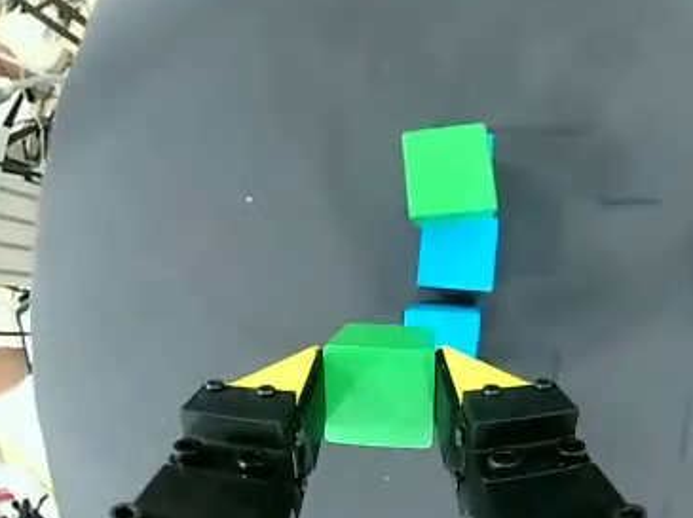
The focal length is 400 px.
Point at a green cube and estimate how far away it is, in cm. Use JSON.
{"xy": [447, 162], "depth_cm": 13.3}
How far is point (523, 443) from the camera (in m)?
0.061
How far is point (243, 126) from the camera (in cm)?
21.5
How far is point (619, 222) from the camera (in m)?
0.174
